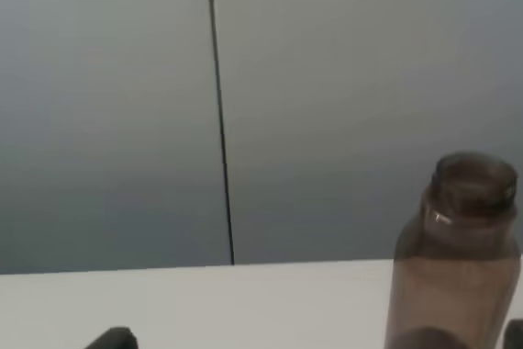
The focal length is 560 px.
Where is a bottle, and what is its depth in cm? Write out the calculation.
Position in the image: (457, 253)
Opposite edges: (392, 286), (510, 300)
Apparent size = √((510 - 392)² + (300 - 286)²) = 119 px
Actual size ≈ 6.0 cm
Distance from the camera = focal length × actual size / apparent size = 560 × 6.0 / 119 = 28.2 cm
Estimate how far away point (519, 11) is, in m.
0.540
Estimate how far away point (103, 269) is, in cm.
69.7
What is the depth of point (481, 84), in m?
0.582
